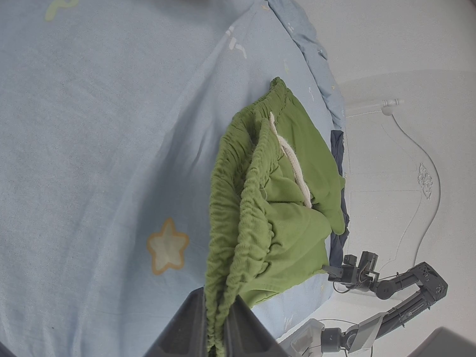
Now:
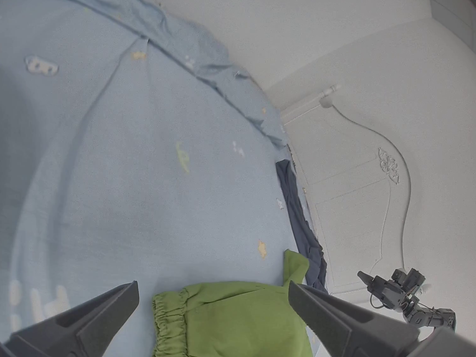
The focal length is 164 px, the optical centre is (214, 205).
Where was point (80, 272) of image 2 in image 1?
[249, 56]
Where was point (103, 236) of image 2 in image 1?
[258, 56]
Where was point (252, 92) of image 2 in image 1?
[327, 70]
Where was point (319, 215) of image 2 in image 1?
[352, 202]
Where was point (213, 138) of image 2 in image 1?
[299, 75]
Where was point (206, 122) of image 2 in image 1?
[296, 64]
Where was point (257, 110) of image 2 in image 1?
[328, 84]
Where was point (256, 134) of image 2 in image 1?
[322, 101]
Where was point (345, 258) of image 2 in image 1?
[363, 247]
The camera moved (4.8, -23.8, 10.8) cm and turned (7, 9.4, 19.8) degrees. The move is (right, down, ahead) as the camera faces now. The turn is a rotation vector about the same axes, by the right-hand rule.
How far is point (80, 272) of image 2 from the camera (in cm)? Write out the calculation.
Match in image 1: (249, 56)
Lens distortion: too large to triangulate
Depth ≈ 9.6 cm
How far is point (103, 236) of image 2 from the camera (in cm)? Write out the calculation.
Match in image 1: (258, 56)
Lens distortion: too large to triangulate
Depth ≈ 12.0 cm
